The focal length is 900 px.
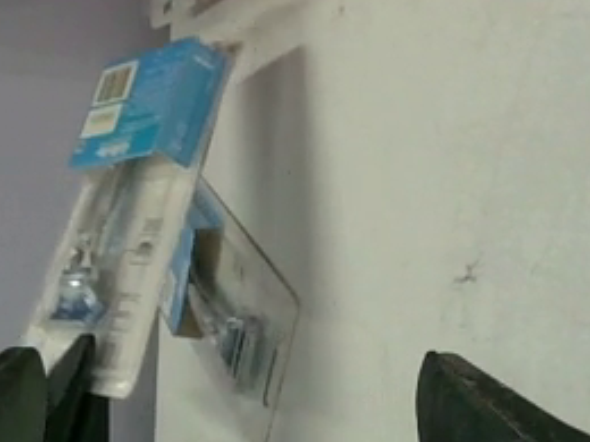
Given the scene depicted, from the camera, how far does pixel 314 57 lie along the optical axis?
0.472 meters

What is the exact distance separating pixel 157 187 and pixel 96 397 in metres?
0.109

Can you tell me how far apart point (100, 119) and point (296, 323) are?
0.154 meters

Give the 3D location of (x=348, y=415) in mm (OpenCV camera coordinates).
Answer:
(25, 92, 421)

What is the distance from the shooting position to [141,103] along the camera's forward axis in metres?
0.462

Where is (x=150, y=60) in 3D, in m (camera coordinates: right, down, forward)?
(-0.078, -0.086, 0.477)

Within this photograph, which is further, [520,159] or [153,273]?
[153,273]

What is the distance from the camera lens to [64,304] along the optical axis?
45.8cm

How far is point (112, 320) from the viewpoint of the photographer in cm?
43.1

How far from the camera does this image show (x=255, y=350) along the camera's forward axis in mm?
516

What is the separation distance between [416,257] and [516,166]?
7.1 cm

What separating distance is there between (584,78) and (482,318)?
0.309 feet

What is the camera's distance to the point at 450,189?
35.7 centimetres

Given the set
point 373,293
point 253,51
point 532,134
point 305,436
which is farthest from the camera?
point 253,51

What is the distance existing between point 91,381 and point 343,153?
6.47 inches

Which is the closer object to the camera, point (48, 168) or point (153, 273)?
point (153, 273)

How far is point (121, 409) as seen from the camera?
2.404ft

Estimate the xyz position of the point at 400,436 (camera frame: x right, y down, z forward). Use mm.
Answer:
(44, 91, 379)

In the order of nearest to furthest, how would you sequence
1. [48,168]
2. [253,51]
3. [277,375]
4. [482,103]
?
1. [482,103]
2. [277,375]
3. [253,51]
4. [48,168]

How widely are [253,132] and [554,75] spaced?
0.262m

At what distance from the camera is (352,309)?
1.391ft

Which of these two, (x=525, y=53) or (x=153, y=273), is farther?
(x=153, y=273)

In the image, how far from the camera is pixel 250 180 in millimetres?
544
